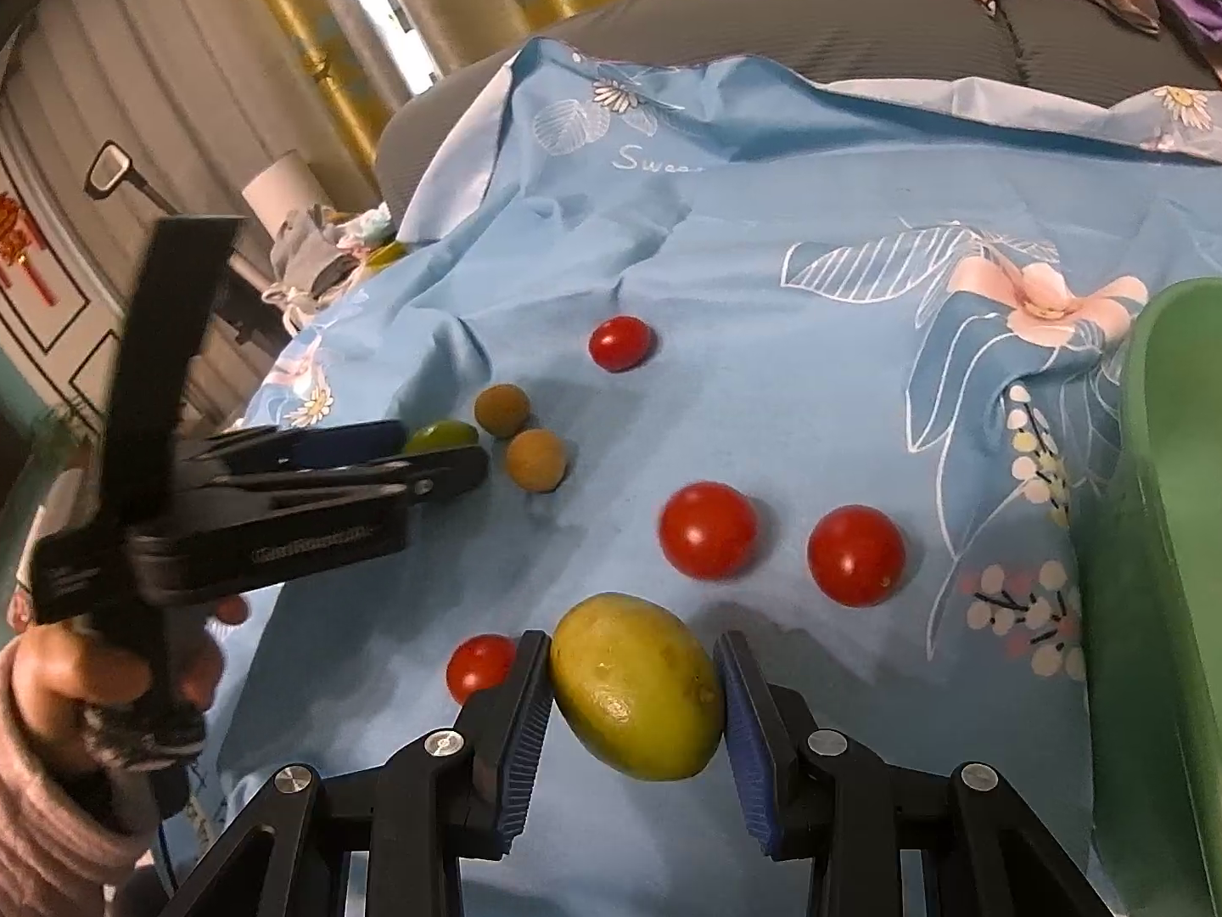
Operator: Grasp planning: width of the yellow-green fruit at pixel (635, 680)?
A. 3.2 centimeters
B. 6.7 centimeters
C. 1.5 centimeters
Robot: A
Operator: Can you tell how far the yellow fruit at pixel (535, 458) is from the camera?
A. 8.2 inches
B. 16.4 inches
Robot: A
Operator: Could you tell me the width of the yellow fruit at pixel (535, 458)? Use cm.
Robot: 2.6 centimeters.
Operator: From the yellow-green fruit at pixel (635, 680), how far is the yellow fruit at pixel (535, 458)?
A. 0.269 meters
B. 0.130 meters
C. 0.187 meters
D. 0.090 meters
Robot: B
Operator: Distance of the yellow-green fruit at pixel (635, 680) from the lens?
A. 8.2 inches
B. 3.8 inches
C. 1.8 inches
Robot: B
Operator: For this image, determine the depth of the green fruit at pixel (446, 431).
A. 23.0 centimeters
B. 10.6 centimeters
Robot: A
